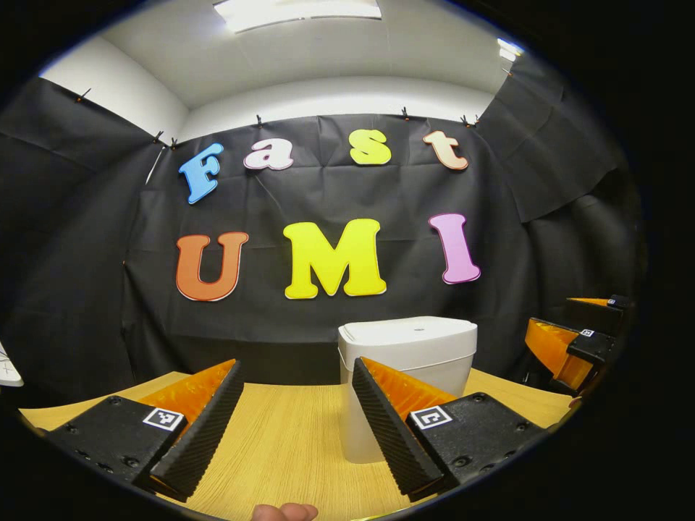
The range from the camera to the spot at <266, 178> is 783 mm.
Of the spot at <198, 129> and the wooden table at <290, 441>, the lower depth value goes to the wooden table at <290, 441>.
The distance between the camera and the spot at <226, 195> comes out to 751 mm.
The distance separating the wooden table at <290, 441> and the spot at <253, 389> is roughly 297 mm.
Weighing the spot at <208, 103> against the spot at <159, 153> for camera distance, the nearer is the spot at <159, 153>.
Ranking the spot at <224, 255> and the spot at <253, 389> by depth, the farther comes out as the spot at <224, 255>.
